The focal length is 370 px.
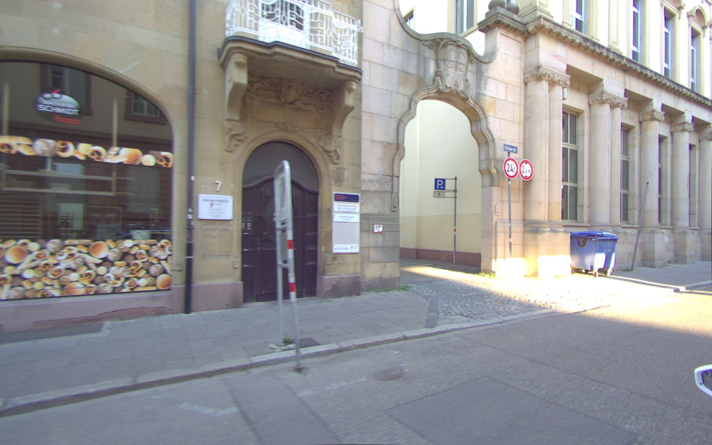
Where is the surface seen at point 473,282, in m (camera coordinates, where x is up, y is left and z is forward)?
(-1.42, -2.94, 9.34)

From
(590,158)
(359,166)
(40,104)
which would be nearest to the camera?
(40,104)

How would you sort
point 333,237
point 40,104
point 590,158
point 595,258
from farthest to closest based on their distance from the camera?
point 590,158
point 595,258
point 333,237
point 40,104

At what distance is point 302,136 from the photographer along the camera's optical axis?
7.11 metres

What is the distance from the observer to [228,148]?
6345 millimetres

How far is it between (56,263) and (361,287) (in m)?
5.28

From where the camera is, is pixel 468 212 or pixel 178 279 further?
pixel 468 212

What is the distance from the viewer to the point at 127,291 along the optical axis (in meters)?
5.72

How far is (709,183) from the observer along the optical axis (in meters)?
17.8

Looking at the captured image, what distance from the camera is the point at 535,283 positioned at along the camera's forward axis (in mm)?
9617

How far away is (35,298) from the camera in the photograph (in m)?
5.18

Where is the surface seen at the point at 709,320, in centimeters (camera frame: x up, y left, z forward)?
(-155, -590, 615)

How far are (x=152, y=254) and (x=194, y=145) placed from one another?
73.2 inches

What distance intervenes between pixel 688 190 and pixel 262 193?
21060mm

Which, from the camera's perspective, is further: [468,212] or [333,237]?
[468,212]

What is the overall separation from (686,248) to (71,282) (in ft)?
70.8

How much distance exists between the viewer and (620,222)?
46.3ft

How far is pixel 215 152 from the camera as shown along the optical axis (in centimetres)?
623

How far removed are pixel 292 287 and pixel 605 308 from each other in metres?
6.22

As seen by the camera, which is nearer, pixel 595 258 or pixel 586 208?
pixel 595 258

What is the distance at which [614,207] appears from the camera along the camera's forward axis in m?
13.1

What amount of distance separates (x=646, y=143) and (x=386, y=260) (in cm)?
1308

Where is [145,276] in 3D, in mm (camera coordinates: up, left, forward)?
(-802, 3433, 5890)
